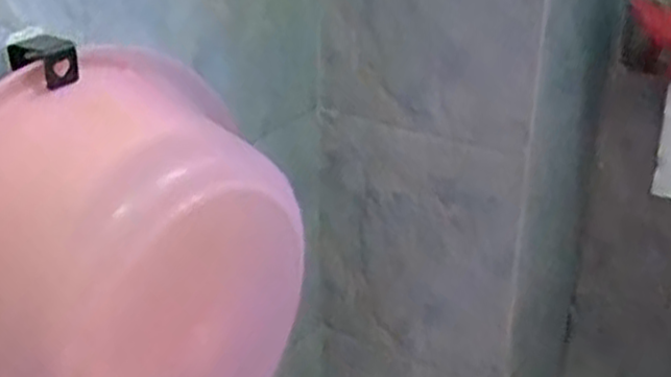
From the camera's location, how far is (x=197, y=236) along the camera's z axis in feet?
2.03

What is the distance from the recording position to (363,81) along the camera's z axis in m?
0.95

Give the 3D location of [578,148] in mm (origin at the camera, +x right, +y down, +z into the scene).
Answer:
(308, -50, 1034)

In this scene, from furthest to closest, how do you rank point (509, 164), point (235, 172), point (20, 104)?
1. point (509, 164)
2. point (235, 172)
3. point (20, 104)

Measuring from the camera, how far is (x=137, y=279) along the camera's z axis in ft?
1.93

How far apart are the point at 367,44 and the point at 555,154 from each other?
293mm

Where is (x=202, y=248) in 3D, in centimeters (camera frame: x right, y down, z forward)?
(-10.0, 4.5, 62.5)

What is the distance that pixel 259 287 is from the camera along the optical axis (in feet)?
2.18

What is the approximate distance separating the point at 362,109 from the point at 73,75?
1.363 feet

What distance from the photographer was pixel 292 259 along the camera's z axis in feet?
2.26

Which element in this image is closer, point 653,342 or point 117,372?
point 117,372

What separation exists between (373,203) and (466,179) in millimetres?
139

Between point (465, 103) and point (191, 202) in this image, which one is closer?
point (191, 202)

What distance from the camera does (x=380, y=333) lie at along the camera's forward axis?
104.6 cm

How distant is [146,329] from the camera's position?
59.6cm

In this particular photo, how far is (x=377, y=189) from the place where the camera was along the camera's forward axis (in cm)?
97.0

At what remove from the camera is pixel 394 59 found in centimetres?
92.0

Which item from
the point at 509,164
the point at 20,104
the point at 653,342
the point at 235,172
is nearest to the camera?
the point at 20,104

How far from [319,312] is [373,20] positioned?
1.303ft

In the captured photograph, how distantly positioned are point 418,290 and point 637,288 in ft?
1.10

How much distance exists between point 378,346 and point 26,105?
607 mm

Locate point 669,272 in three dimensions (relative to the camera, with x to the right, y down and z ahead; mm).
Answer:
(440, 110, 1067)

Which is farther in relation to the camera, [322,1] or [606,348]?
[606,348]
